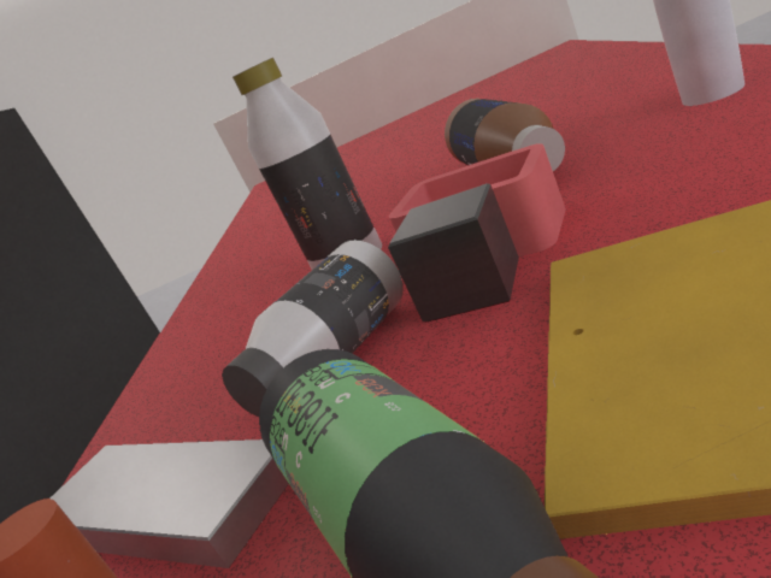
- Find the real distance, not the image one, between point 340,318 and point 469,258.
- Roughly 0.067 m
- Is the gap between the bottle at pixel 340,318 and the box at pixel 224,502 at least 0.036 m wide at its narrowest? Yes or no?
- No
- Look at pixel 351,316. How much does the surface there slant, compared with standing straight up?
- Roughly 4°
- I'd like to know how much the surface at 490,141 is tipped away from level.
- Roughly 62°
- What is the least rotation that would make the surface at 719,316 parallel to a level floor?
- Roughly 0°
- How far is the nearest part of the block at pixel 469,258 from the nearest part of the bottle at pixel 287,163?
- Roughly 0.097 m
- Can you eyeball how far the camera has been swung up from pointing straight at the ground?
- Roughly 69°
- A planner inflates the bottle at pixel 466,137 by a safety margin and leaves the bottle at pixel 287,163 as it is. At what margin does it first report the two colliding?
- Roughly 0.086 m
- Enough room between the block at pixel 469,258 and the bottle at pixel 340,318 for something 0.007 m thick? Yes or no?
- Yes
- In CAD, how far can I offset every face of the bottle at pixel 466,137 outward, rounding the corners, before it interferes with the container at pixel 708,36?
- Roughly 0.093 m
